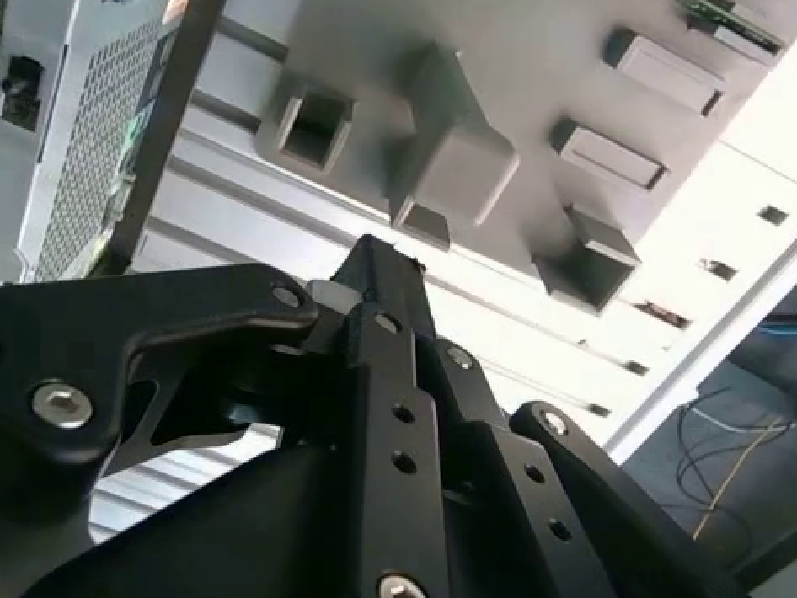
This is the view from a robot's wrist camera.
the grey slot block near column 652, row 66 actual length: 0.06m
